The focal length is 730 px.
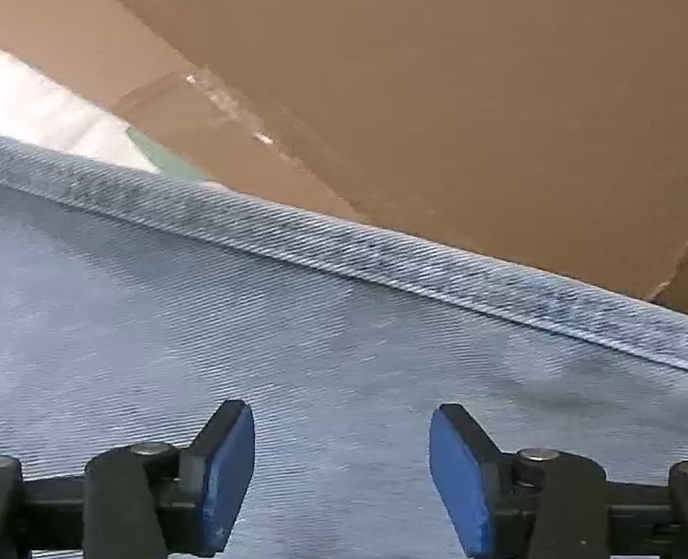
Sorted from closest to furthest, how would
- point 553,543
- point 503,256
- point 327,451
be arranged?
1. point 553,543
2. point 327,451
3. point 503,256

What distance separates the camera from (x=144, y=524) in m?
0.079

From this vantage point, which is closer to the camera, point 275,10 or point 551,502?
point 551,502

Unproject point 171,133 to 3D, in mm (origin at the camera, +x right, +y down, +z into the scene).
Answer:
(-71, -60, 292)

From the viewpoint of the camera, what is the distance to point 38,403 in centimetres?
17.7

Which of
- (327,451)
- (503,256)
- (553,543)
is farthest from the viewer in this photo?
(503,256)

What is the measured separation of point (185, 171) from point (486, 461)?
0.187 metres

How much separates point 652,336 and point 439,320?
64 millimetres

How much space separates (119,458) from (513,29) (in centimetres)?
17.4

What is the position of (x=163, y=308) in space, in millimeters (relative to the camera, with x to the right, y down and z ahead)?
(-51, 8, 203)

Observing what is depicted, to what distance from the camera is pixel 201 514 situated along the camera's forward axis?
0.092 m

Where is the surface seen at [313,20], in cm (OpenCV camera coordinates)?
(-1.2, -9.8, 26.5)

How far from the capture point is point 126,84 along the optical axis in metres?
0.304

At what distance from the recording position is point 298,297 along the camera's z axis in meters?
0.214

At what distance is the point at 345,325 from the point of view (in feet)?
0.691

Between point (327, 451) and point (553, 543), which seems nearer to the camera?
point (553, 543)

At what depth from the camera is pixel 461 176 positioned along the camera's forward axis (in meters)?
0.254

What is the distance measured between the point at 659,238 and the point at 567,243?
1.37 inches

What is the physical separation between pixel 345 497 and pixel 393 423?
2.6cm

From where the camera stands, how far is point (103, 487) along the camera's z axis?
87 mm

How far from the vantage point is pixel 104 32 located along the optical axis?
1.059 feet

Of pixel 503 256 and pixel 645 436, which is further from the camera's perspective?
pixel 503 256

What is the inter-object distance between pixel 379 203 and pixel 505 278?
0.081 m
